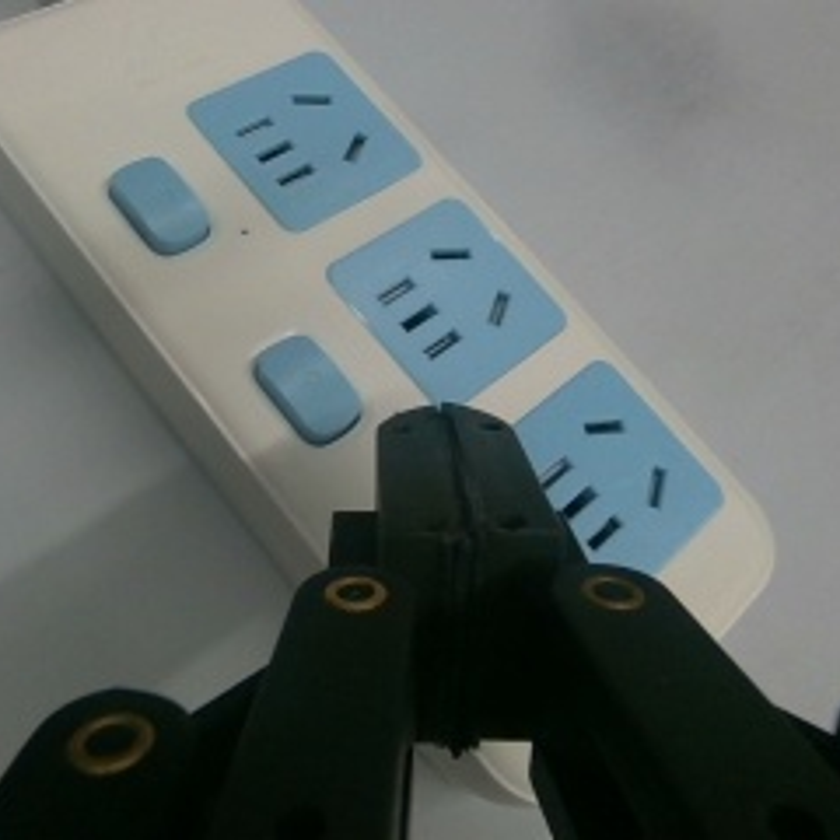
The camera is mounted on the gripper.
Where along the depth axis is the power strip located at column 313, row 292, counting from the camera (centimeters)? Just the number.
13
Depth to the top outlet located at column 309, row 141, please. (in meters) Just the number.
0.14
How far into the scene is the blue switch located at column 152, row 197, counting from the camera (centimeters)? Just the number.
13
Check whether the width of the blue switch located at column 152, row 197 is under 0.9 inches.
yes
